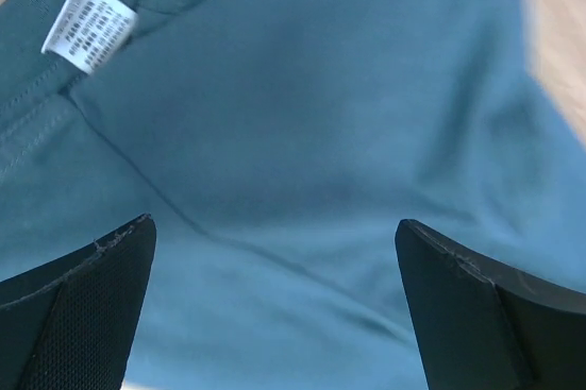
**Align with the white label: left or right?**
Hmm, left.

**Align with the cloth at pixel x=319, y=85: left or right?**
Hmm, right.

**At what distance from the camera does the cloth appear (centimeters)? No need to be exact.**
Depth: 17 cm.

